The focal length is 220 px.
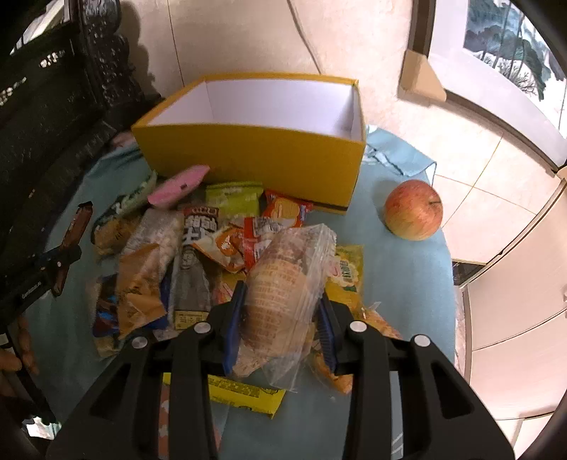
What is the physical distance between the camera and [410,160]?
34.5 cm

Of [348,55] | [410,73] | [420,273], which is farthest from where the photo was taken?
[348,55]

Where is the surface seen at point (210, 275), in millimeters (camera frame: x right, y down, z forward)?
(-72, 45, 211)

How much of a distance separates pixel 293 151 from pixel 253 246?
11.0cm

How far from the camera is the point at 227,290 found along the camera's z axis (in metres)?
0.212

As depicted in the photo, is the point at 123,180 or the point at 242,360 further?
the point at 123,180

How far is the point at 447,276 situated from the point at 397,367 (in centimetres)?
24.4

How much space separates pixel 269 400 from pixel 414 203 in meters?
0.252

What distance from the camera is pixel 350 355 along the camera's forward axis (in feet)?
0.210

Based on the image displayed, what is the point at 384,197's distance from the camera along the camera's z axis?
306 millimetres

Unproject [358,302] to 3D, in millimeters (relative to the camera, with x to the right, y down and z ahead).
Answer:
(67, 61, 174)

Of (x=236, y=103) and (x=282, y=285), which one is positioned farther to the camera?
(x=236, y=103)

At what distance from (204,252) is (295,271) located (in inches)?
5.08

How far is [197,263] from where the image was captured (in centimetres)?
20.4

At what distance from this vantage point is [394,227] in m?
0.248

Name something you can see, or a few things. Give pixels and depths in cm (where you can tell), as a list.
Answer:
- table (399, 283): 22.9 cm
- yellow box (254, 159): 24.7 cm
- clear cracker pack (284, 283)

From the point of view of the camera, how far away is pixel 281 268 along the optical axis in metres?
0.107

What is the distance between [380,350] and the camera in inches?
2.36
